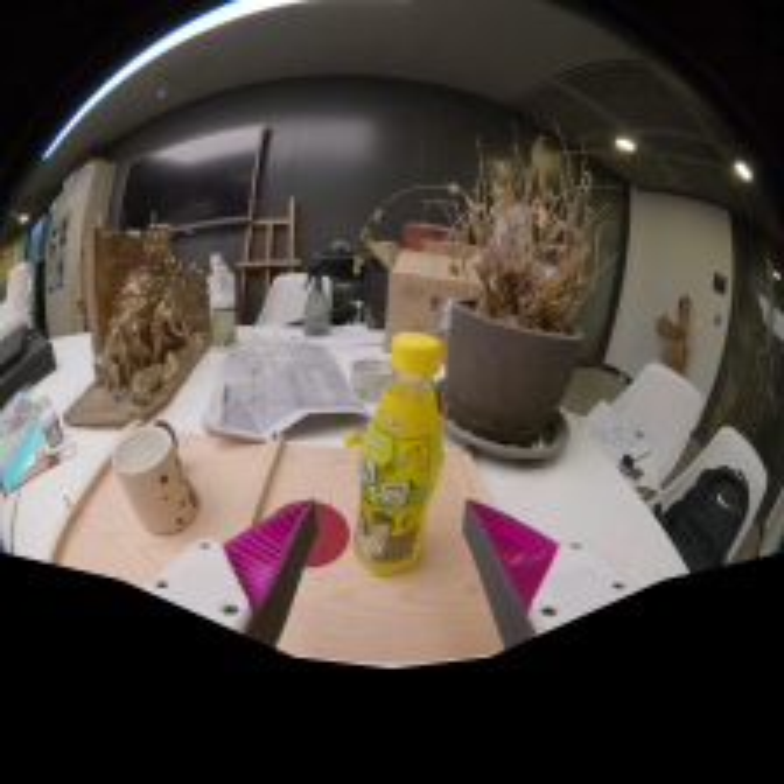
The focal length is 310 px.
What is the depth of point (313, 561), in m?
0.264
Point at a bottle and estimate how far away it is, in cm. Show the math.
Position in the image: (400, 446)
Edge pixels: (361, 450), (438, 456)
Size in pixels = sqrt((438 - 361)^2 + (456 - 450)^2) = 77 px
Actual size ≈ 5.3 cm
Depth = focal length * actual size / size in pixels = 310 * 5.3 / 77 = 21.3 cm
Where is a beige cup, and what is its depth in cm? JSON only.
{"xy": [159, 477], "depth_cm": 22.8}
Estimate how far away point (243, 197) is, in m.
1.804
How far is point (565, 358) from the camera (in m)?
0.383
